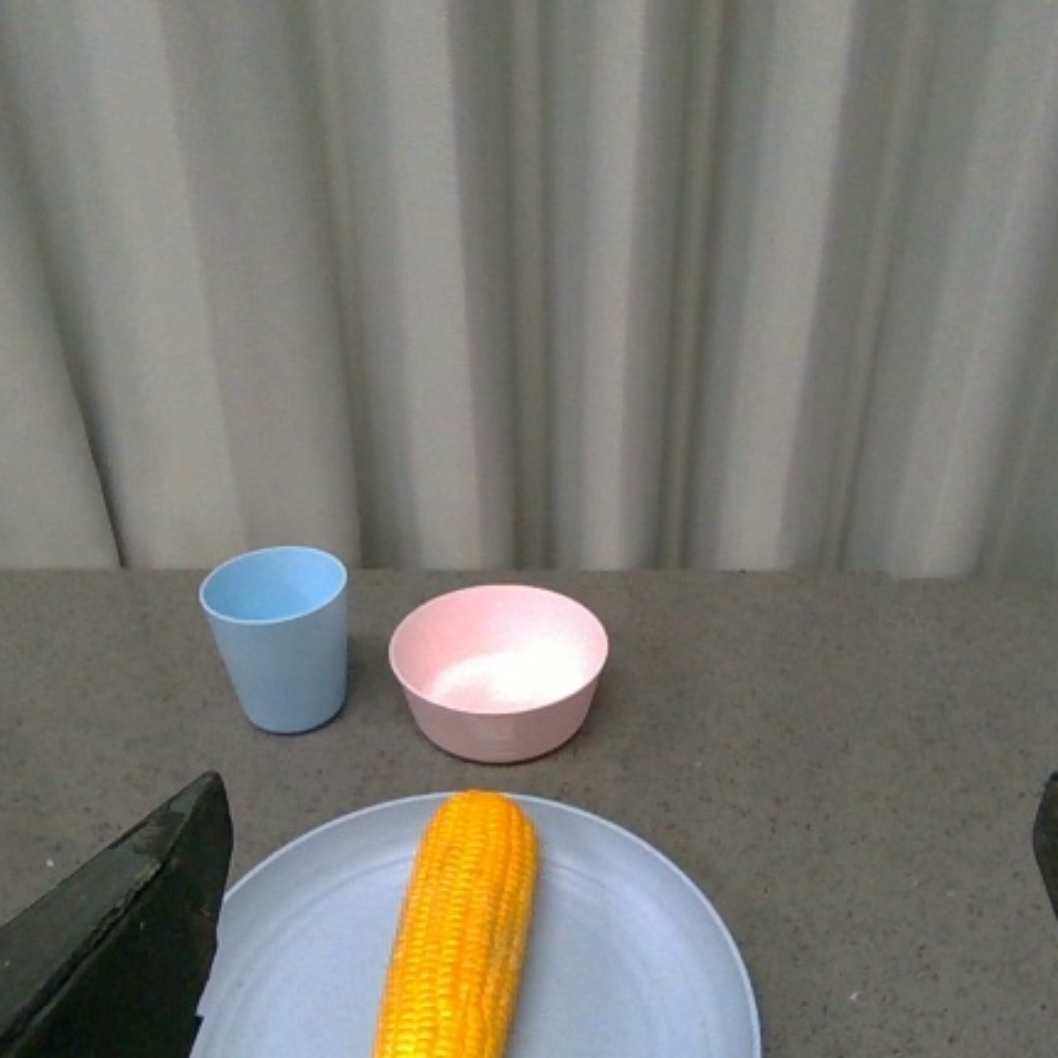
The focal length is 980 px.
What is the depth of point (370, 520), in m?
0.725
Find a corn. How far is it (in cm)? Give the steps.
Pixel: (449, 997)
Opposite edges: (389, 965), (514, 990)
Apparent size = √((514 - 389)² + (990 - 965)²) = 127 px
Real size ≈ 4.7 cm
Depth = focal length · real size / apparent size = 980 · 4.7 / 127 = 36.3 cm
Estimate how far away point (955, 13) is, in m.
0.550
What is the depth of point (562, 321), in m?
0.654
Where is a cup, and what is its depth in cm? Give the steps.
Pixel: (301, 589)
Opposite edges: (273, 547), (273, 731)
Apparent size = 731 - 547 = 184 px
Real size ≈ 10.4 cm
Depth = focal length · real size / apparent size = 980 · 10.4 / 184 = 55.4 cm
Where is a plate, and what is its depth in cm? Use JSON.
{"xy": [636, 1032], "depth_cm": 37.8}
